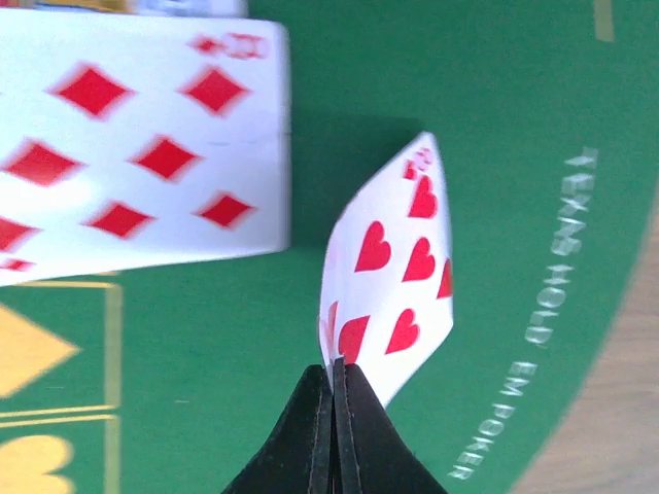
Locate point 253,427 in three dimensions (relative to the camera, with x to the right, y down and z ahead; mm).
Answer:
(-28, 65, 145)

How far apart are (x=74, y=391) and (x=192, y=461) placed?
0.049 m

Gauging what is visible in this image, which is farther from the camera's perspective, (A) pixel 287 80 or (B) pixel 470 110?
(B) pixel 470 110

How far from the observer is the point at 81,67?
8.8cm

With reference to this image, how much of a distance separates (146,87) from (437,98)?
3.18 inches

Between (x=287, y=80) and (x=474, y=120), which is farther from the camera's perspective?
(x=474, y=120)

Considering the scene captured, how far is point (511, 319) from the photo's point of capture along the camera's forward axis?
0.559ft

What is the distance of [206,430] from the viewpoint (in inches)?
5.46

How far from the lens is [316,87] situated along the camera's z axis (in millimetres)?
109

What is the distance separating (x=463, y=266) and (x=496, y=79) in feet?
0.212

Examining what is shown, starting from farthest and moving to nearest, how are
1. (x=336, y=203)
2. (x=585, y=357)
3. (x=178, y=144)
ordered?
(x=585, y=357)
(x=336, y=203)
(x=178, y=144)

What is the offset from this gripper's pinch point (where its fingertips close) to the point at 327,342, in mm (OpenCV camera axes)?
(-1, -11, 1)

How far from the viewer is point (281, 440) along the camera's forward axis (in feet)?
0.199

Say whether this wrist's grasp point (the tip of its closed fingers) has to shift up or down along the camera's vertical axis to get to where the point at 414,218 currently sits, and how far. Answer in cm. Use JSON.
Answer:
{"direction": "up", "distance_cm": 4.2}

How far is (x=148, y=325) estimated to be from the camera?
0.118 m

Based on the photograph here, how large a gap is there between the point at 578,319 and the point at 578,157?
0.079 m

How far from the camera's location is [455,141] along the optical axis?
12.9 centimetres

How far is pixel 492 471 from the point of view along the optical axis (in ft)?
0.691

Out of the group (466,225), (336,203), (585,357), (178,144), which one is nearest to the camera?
(178,144)

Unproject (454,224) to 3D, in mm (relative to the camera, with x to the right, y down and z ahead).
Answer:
(43, -8, 142)

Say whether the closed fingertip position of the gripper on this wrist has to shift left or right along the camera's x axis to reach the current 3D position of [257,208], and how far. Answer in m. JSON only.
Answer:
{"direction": "left", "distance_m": 0.021}

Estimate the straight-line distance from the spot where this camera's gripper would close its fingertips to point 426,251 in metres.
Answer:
0.052

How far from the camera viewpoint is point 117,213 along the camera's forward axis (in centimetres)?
10.1

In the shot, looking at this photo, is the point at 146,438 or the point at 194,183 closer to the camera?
the point at 194,183

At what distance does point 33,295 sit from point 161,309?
3.2 centimetres

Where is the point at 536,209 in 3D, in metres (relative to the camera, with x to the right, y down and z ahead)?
(0.078, -0.015, 0.152)

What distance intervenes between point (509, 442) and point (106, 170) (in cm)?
21.7
